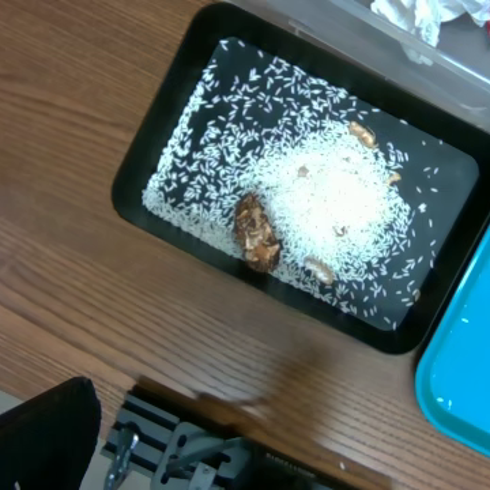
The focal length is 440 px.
The width across the black tray works out to 7.7 in.
In real life, the black tray is about 11.2 in long.
